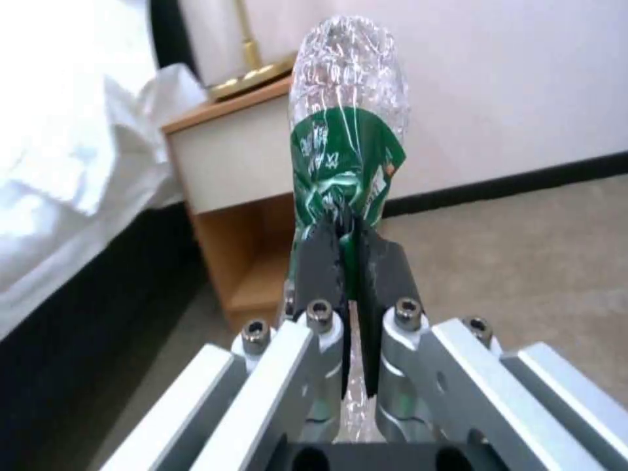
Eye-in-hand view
Of the point at <210, 138> and the point at <417, 122>, the lower depth value goes to the point at <210, 138>.
Of the point at <84, 217> and the point at <434, 301>, the lower depth value goes to the point at <84, 217>.
Of the point at <563, 328> and the point at <50, 120>, the lower depth value goes to the point at <50, 120>.
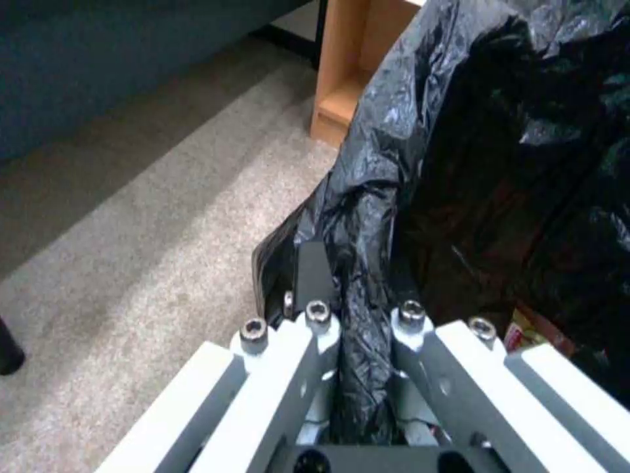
Of the point at <505, 217> and the point at <549, 29>, the lower depth value goes to the point at <549, 29>.
Of the point at <118, 409> and the point at <308, 39>, the lower depth value goes to the point at <118, 409>.
Of the point at <130, 79> and the point at <446, 46>, the lower depth value goes to the point at <446, 46>.
